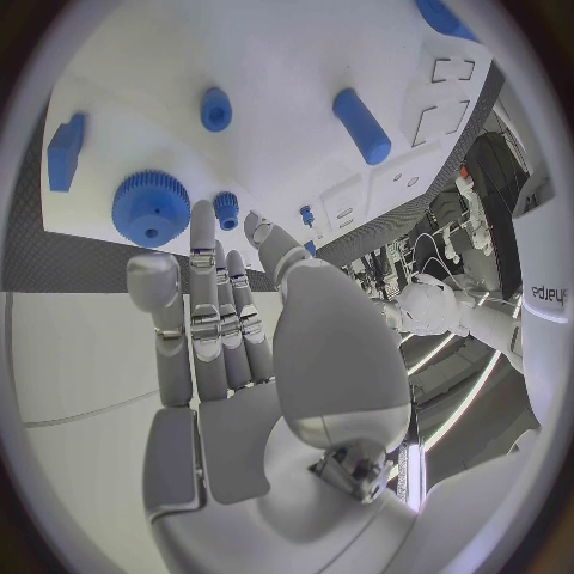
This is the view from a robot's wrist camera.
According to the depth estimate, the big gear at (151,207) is 81 millimetres from the camera.
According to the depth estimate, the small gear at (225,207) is 122 millimetres from the camera.
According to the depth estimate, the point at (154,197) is 80 millimetres from the camera.
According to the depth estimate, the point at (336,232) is 280 millimetres from the camera.
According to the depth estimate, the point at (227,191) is 123 millimetres from the camera.
